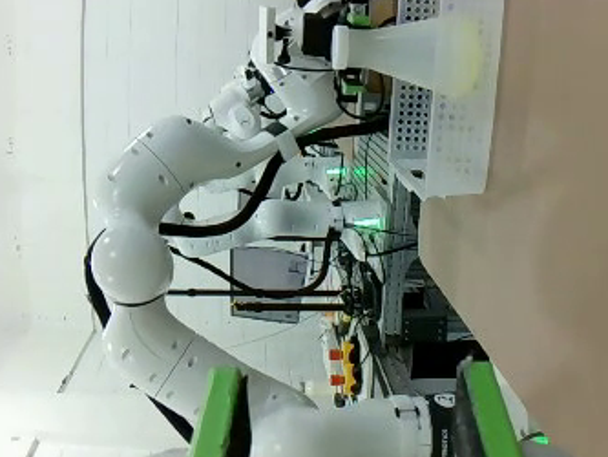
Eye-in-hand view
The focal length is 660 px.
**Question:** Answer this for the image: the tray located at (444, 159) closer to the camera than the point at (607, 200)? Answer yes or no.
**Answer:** no

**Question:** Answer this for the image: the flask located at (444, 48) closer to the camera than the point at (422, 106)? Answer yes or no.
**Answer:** yes

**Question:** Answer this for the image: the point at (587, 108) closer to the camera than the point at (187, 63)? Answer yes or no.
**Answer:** yes

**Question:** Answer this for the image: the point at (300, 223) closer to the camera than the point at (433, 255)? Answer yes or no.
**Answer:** no

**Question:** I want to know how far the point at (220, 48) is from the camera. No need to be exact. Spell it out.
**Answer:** three hundred ninety-two centimetres

